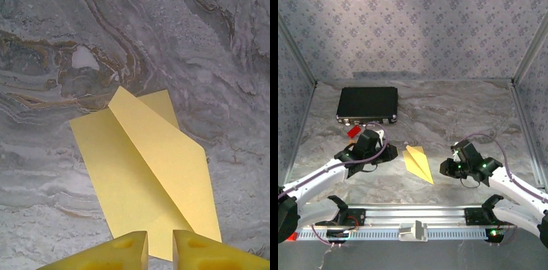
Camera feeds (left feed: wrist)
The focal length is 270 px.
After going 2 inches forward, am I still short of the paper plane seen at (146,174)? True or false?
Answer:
true
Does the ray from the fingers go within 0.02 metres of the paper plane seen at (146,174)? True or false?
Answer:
false
